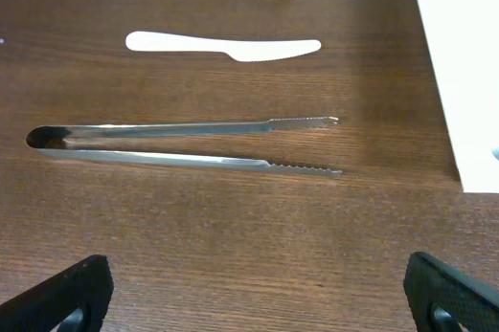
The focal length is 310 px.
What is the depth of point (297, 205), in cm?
20.2
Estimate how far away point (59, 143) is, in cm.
24.5
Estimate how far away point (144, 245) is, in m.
0.200
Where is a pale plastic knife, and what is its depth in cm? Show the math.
Pixel: (247, 51)
Edge pixels: (125, 43), (312, 52)
Size in the image = √((312 − 125)² + (52 − 43)²) = 187 px
Actual size ≈ 17.2 cm
Depth = focal length × actual size ÷ size in the image = 310 × 17.2 ÷ 187 = 28.5 cm
